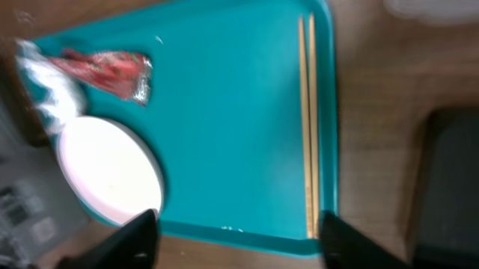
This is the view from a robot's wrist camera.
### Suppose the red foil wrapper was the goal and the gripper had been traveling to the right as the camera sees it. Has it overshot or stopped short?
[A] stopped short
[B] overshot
B

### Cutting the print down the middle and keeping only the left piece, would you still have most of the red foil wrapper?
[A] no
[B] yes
B

